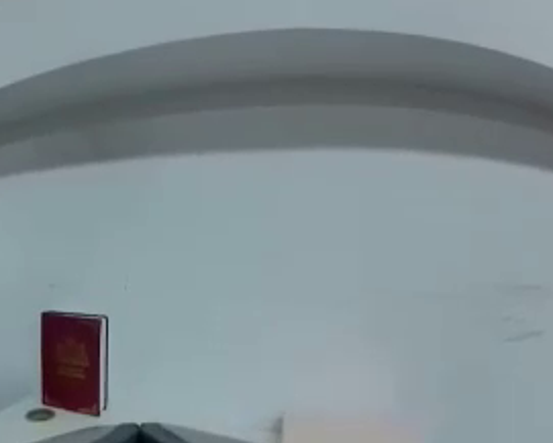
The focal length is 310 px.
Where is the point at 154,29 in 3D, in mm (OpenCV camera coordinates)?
(-184, -349, 490)

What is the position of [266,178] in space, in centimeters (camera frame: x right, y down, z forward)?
(-1.8, -8.3, 63.1)

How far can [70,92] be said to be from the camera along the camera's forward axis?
0.554 m

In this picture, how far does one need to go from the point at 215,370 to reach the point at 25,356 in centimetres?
47.2

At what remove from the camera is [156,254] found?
58.8 cm

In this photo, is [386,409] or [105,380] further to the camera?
[386,409]

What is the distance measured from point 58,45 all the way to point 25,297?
0.574 meters

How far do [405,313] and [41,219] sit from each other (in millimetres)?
807

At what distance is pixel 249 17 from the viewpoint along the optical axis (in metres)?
0.506

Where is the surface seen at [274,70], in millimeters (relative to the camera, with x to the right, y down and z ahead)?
(11, -298, 627)

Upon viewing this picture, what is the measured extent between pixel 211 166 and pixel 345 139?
0.272 metres

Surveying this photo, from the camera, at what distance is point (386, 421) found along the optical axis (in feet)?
1.891

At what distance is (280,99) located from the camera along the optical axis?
66.0 cm

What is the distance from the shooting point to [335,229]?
62.9 centimetres

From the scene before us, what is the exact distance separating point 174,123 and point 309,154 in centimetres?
28.0

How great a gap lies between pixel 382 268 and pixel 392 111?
0.316 metres

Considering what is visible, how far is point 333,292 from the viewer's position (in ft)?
2.000

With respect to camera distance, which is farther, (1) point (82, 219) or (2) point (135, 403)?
(1) point (82, 219)

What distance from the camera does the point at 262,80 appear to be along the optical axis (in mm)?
658

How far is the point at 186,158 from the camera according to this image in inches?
24.55
